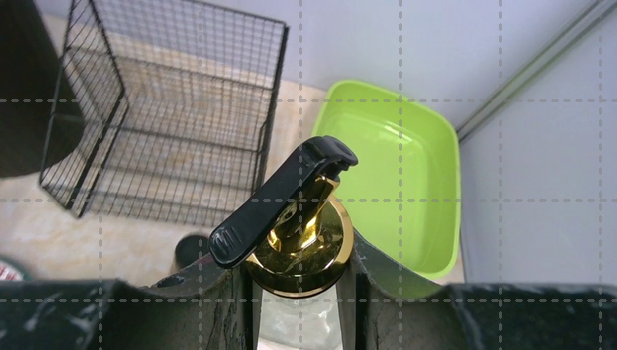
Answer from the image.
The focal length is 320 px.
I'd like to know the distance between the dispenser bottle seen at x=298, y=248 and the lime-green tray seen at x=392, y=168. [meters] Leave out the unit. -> 0.574
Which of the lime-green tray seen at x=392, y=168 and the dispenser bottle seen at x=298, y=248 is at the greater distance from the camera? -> lime-green tray
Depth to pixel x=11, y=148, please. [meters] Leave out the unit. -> 0.410
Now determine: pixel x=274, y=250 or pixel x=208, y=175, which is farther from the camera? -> pixel x=208, y=175
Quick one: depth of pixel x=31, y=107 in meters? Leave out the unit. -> 0.388
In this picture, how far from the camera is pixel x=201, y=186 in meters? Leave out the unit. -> 0.528
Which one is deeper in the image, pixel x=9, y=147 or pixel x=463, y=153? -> pixel x=463, y=153
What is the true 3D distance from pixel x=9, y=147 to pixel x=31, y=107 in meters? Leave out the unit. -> 0.069
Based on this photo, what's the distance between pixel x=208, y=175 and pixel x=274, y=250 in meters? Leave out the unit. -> 0.469
